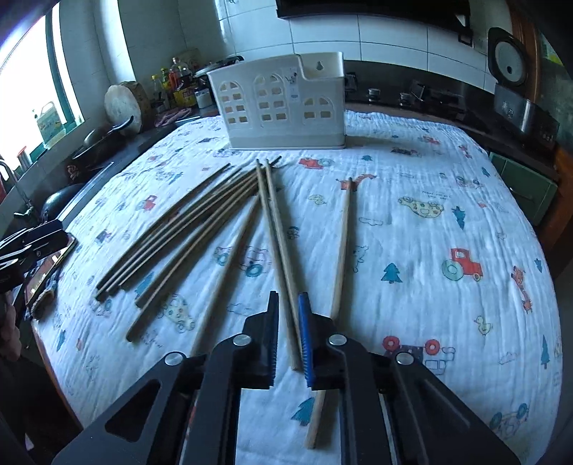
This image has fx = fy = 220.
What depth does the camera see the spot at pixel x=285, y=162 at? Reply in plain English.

From the lens, the spot at pixel x=285, y=162 is about 0.275 m away.

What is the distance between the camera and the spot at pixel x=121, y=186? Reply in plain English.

Relative to the camera, the spot at pixel x=121, y=186 sits at a depth of 0.342 m.

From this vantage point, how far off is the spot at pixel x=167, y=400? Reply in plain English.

The estimated depth of the spot at pixel x=167, y=400 from the camera is 0.045 m.

